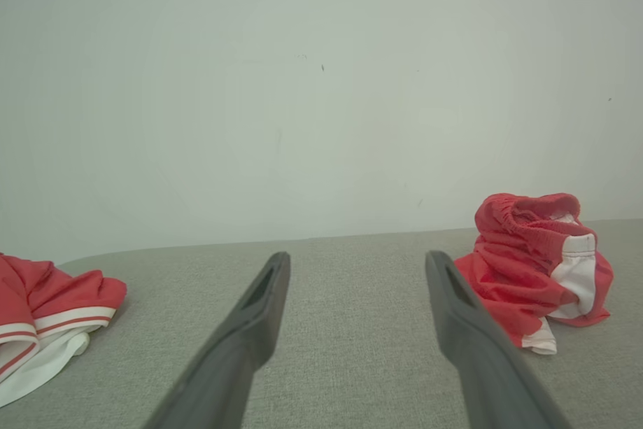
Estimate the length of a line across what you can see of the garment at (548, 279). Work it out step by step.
True size ≈ 14.4 cm
Edge pixels: (491, 196), (581, 326)
Size in the image = √((581 − 491)² + (326 − 196)²) = 158 px
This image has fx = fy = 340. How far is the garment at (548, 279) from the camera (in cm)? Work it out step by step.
Depth = focal length × true size ÷ size in the image = 340 × 14.4 ÷ 158 = 31.0 cm
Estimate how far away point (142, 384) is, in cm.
25.9
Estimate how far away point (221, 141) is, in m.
0.60
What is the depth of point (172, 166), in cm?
60.4
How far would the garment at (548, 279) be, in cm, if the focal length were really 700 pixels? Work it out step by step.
Depth = focal length × true size ÷ size in the image = 700 × 14.4 ÷ 158 = 63.8 cm
